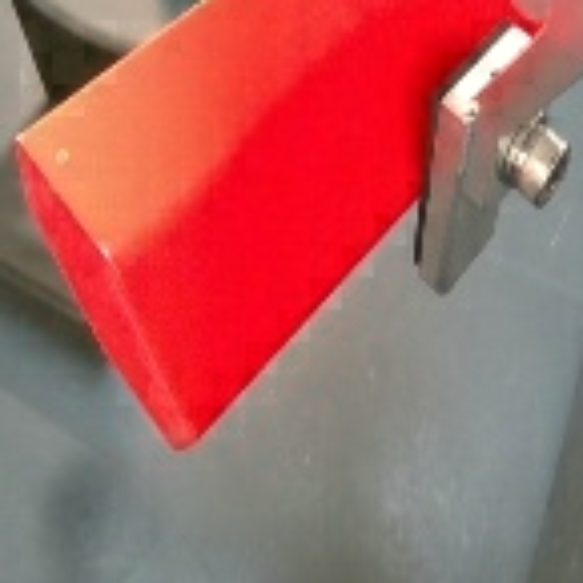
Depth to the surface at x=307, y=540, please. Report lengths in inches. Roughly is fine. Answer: Close to 11 in.
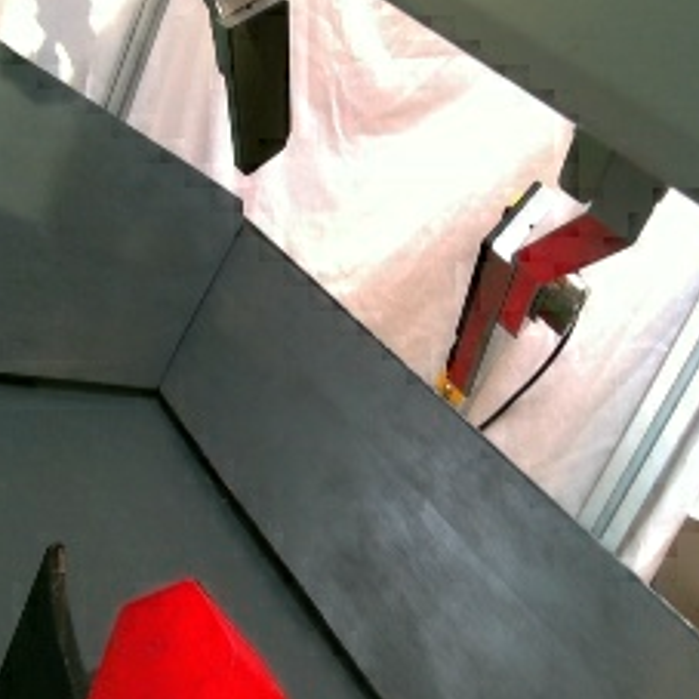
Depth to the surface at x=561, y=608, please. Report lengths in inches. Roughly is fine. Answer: Close to 15 in.
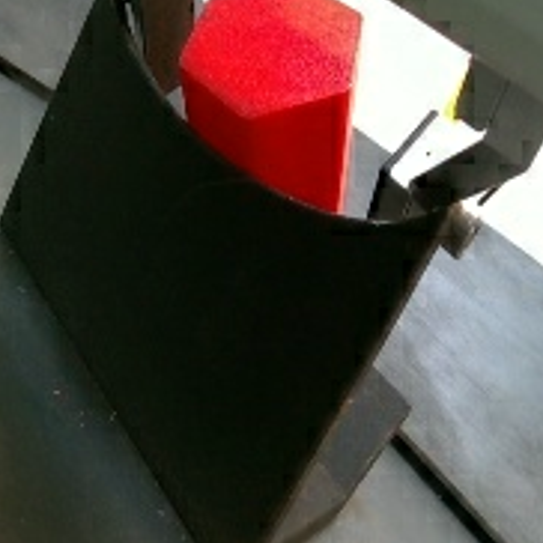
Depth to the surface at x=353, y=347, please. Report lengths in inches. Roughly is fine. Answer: Close to 4 in.
